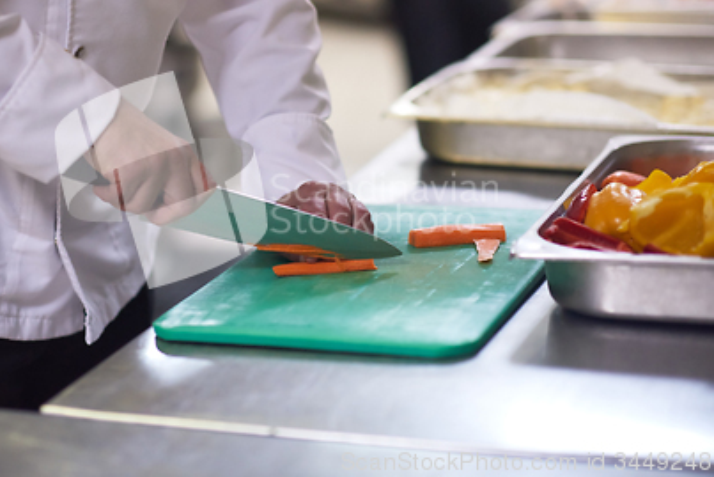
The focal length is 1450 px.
If I'm looking through this camera, how far away is the knife at (x=263, y=224)?
[A] 132 centimeters [B] 211 centimeters [C] 82 centimeters [D] 339 centimeters
A
So how far is the knife at (x=263, y=224) from the sliced carrot at (x=325, y=268)?
[A] 7 centimeters [B] 4 centimeters [C] 2 centimeters
A
Camera distance of the green cutting board?
[A] 128 centimeters [B] 195 centimeters
A
How much distance separates the camera from the sliced carrot at (x=325, y=268)?
[A] 63 centimeters [B] 134 centimeters
B
Looking at this photo, what's the depth of pixel (x=112, y=281)?
[A] 152 centimeters [B] 250 centimeters [C] 92 centimeters
A
What is the distance between the camera and pixel (x=491, y=268)?
[A] 133 centimeters [B] 225 centimeters [C] 78 centimeters [D] 46 centimeters
A
